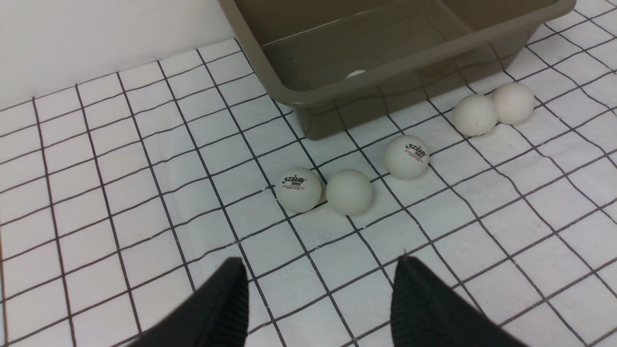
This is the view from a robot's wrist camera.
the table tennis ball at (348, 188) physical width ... 3.9 centimeters
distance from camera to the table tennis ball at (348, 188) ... 35.7 centimeters
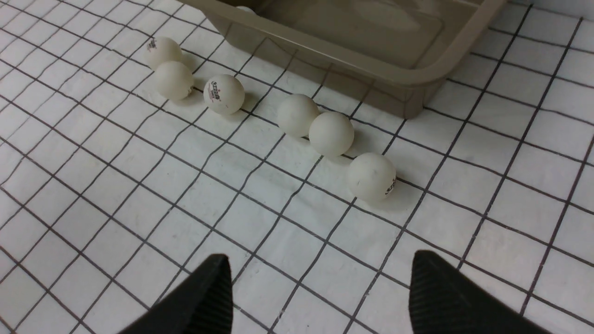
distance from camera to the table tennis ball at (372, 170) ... 27.2 centimeters
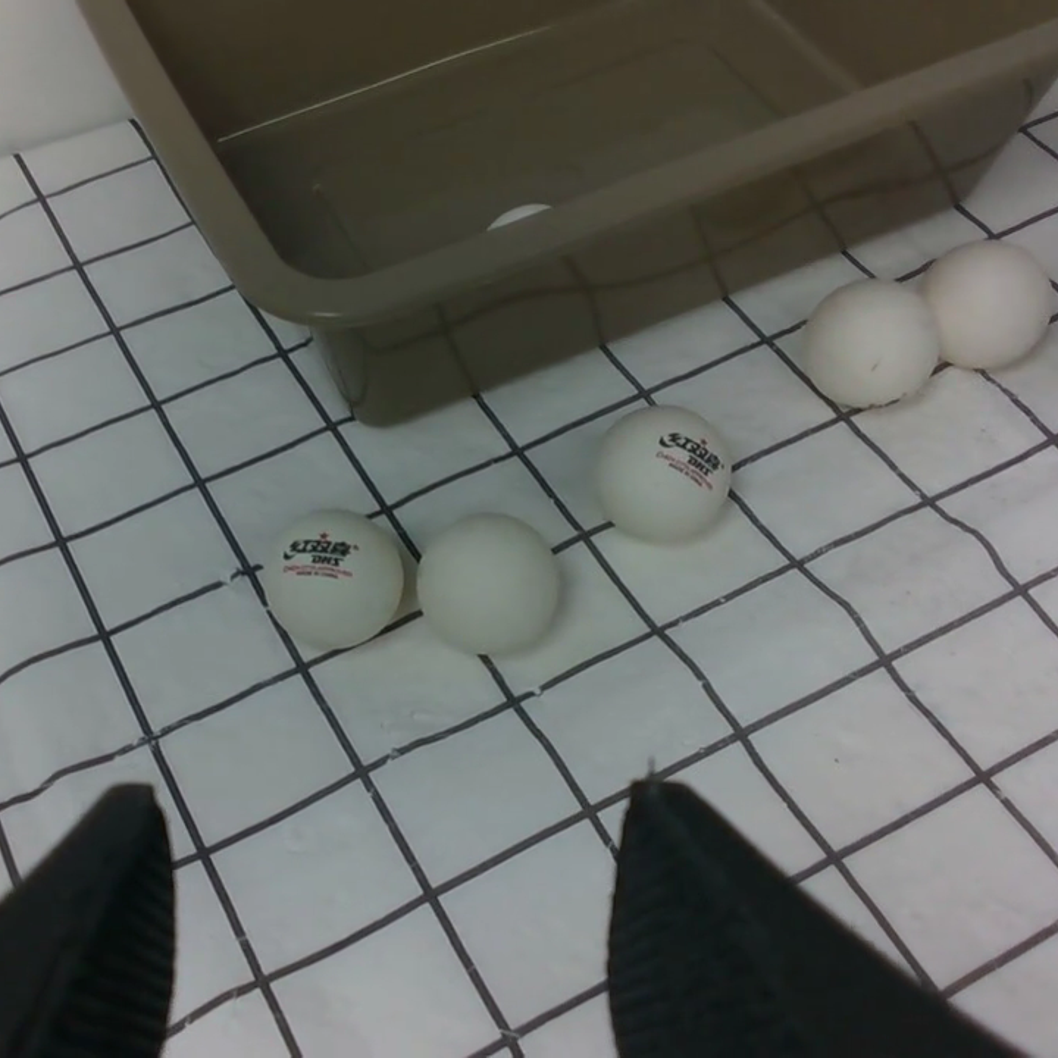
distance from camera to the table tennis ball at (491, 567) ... 35.6 centimeters
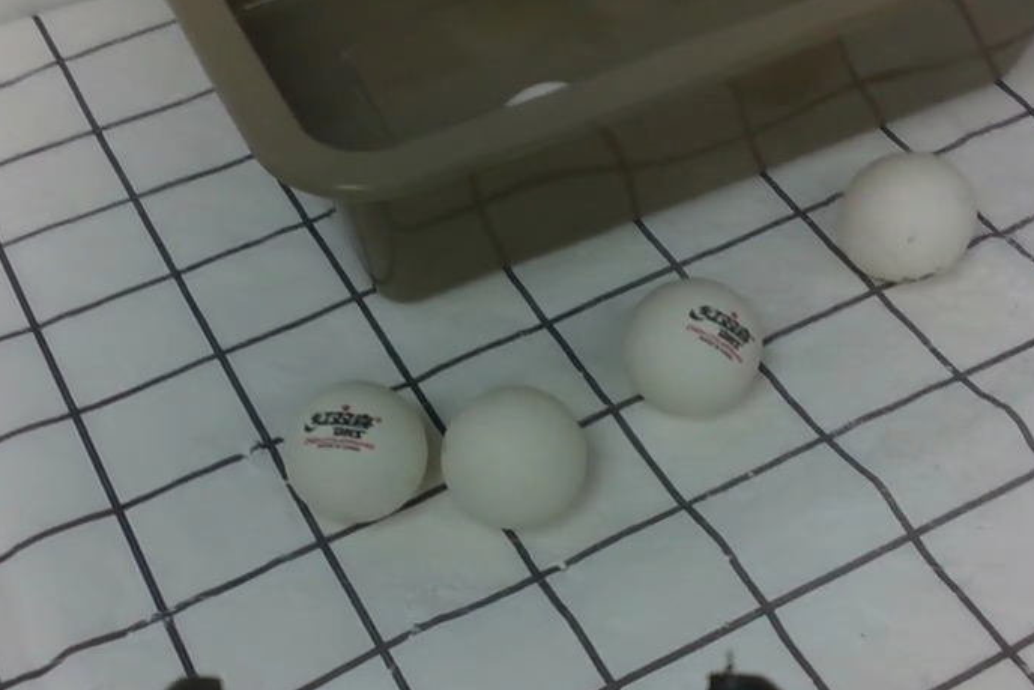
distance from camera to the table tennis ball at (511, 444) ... 35.6 centimeters
